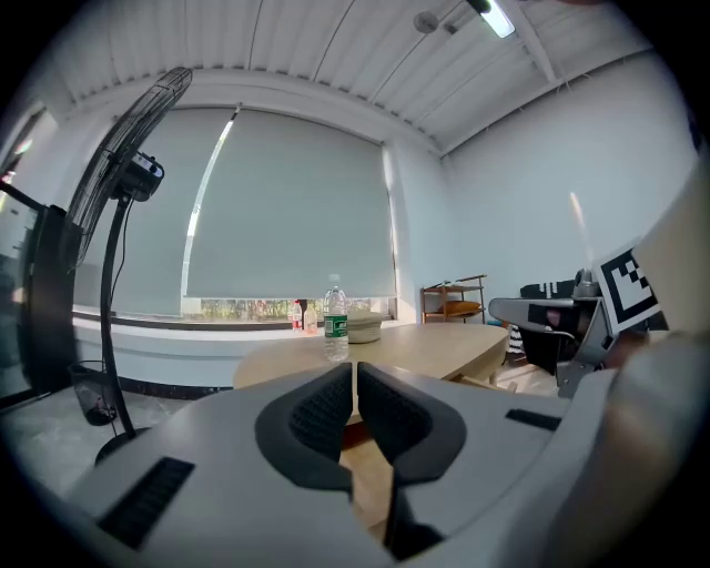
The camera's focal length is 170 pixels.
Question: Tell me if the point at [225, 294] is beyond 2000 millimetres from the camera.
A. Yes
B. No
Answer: B

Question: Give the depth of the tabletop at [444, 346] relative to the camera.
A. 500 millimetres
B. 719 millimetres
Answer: A

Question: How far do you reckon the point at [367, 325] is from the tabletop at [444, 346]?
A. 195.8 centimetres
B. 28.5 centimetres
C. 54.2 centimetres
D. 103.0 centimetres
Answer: B

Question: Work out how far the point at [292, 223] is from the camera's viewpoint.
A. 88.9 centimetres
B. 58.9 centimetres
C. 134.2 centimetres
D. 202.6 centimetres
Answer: C

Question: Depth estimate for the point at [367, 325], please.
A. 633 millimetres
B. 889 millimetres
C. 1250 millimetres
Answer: A

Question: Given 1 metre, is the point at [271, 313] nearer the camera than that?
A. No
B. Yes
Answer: A

